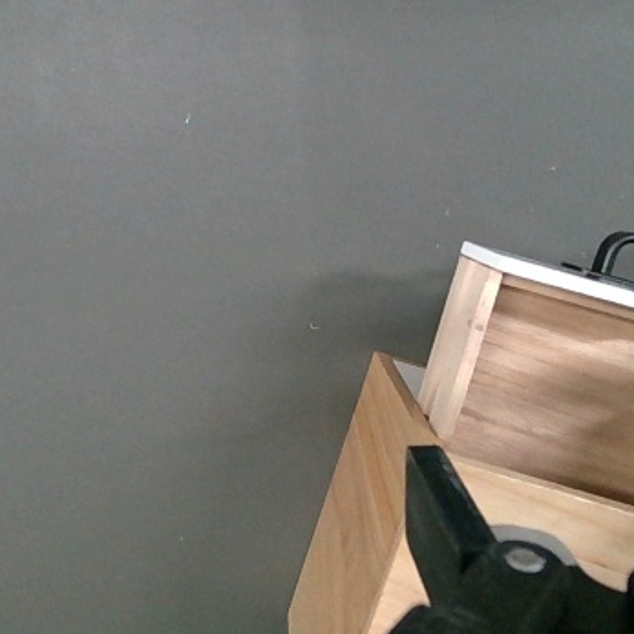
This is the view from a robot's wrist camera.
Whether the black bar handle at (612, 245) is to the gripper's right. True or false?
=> True.
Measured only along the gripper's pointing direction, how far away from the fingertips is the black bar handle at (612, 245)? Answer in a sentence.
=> Ignoring sideways offset, the black bar handle at (612, 245) is ahead of the fingertips along the gripper's axis by 28 centimeters.
